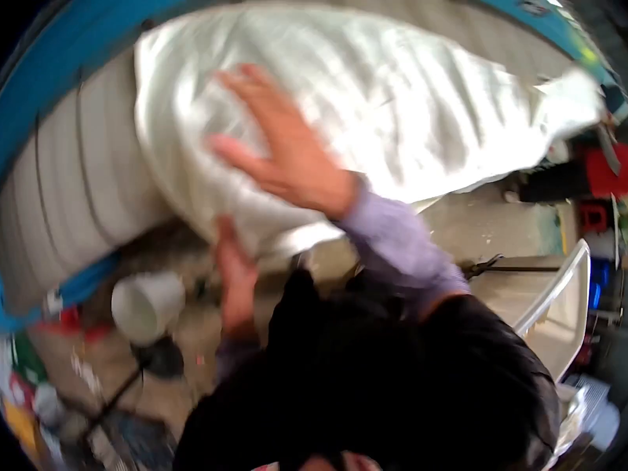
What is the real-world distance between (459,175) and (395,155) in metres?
0.14

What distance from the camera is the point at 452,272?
27.1 centimetres

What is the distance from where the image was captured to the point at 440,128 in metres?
0.33

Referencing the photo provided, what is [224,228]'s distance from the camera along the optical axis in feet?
0.99

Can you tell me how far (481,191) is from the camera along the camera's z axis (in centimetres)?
136.1

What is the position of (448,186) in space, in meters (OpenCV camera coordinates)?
(0.243, -0.091, 0.384)

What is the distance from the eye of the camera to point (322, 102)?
277mm

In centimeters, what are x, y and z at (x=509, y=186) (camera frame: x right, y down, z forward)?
(148.4, -39.0, 136.5)

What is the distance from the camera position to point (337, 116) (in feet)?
0.96

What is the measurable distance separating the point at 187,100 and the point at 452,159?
1.372 ft

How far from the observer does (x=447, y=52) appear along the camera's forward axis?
0.28 metres

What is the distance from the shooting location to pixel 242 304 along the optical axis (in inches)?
13.33

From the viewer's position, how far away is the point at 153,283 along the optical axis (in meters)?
0.77

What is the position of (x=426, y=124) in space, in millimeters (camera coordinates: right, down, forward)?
(174, -178, 322)
